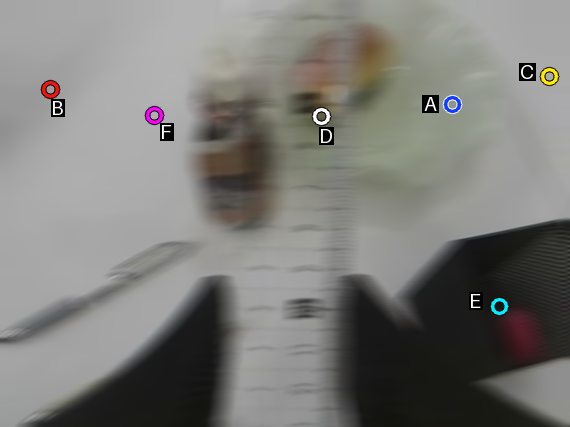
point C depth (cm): 46.2
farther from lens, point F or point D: point F
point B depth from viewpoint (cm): 43.4
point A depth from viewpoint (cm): 41.2
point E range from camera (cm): 33.0
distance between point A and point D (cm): 34.5
